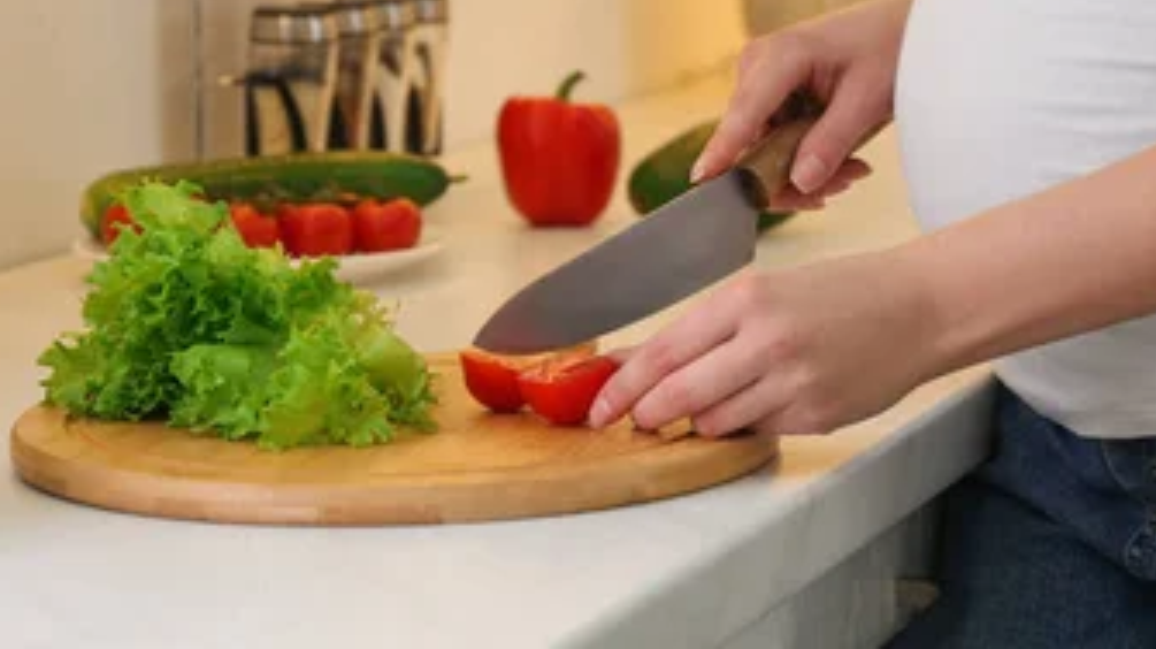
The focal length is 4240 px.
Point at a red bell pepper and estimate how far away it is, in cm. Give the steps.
Position in the image: (560, 157)
Opposite edges: (546, 98), (574, 226)
Apparent size = sqrt((574 - 546)^2 + (226 - 98)^2) = 131 px
Physical size: about 8.4 cm
Depth = focal length * physical size / apparent size = 4240 * 8.4 / 131 = 271.9 cm
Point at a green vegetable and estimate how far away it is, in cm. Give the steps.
Position in the image: (232, 340)
Opposite edges: (87, 298), (436, 398)
Apparent size = sqrt((436 - 87)^2 + (398 - 298)^2) = 363 px
Physical size: about 17.9 cm
Depth = focal length * physical size / apparent size = 4240 * 17.9 / 363 = 209.1 cm
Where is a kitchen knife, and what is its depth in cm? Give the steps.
Position in the image: (650, 257)
Opposite edges: (484, 350), (809, 129)
Apparent size = sqrt((809 - 484)^2 + (350 - 129)^2) = 393 px
Physical size: about 20.1 cm
Depth = focal length * physical size / apparent size = 4240 * 20.1 / 393 = 216.9 cm
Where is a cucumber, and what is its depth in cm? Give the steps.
Position in the image: (281, 181)
Opposite edges: (87, 188), (457, 177)
Apparent size = sqrt((457 - 87)^2 + (188 - 177)^2) = 370 px
Physical size: about 22.6 cm
Depth = focal length * physical size / apparent size = 4240 * 22.6 / 370 = 259.0 cm
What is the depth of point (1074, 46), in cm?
207.6
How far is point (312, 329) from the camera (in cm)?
207.8
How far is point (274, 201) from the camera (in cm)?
255.8
